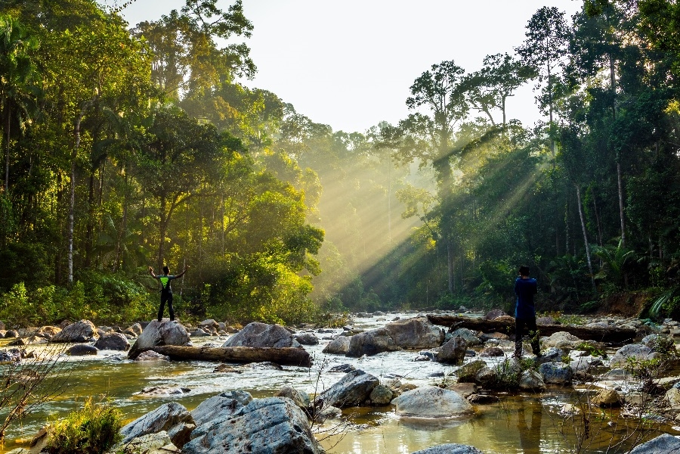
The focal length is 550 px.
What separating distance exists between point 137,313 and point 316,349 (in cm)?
940

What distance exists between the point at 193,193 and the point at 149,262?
16.2ft

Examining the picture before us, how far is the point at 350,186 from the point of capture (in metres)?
64.6

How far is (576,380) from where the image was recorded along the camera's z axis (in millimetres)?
7965

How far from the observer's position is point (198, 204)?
101ft

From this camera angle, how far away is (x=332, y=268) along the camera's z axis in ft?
157

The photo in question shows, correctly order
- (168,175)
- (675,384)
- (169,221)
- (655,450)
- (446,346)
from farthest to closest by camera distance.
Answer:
1. (169,221)
2. (168,175)
3. (446,346)
4. (675,384)
5. (655,450)

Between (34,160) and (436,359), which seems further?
(34,160)

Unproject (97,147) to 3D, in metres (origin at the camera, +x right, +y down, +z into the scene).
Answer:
(-10.56, -3.47, 23.89)

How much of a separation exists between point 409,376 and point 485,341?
18.0 feet

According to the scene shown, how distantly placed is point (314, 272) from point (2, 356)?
73.4 ft

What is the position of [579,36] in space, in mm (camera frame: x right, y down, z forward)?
(13771, -10942, 31562)

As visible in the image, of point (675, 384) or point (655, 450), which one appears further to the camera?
point (675, 384)

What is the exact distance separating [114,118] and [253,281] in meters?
9.30

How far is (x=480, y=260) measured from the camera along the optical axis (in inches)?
1606

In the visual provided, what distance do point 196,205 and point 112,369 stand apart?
69.9ft

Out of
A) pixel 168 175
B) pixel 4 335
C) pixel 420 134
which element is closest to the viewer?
pixel 4 335

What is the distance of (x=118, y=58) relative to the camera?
71.1 feet

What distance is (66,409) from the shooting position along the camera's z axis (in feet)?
21.5

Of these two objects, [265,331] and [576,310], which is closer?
[265,331]

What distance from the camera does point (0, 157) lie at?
67.3 ft

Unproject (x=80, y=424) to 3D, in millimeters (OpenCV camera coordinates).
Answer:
(-2014, 1533, 4254)

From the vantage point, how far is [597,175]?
2977 cm
